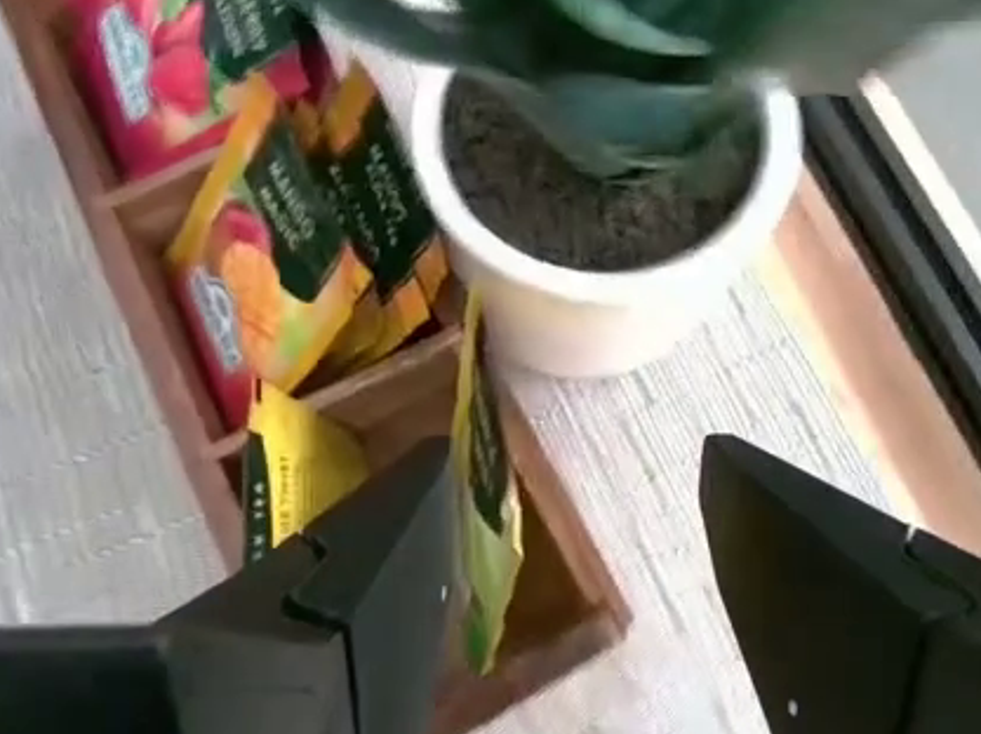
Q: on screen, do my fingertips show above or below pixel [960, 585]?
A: above
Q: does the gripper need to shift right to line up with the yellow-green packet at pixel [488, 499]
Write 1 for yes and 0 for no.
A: 0
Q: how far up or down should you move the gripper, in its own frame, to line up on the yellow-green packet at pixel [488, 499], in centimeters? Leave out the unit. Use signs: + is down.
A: 2.7
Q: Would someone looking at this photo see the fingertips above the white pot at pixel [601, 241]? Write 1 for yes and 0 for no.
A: 0
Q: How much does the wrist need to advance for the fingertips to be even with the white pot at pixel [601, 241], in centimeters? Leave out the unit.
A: 7.8
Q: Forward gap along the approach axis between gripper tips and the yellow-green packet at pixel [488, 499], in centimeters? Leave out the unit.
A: 3.2
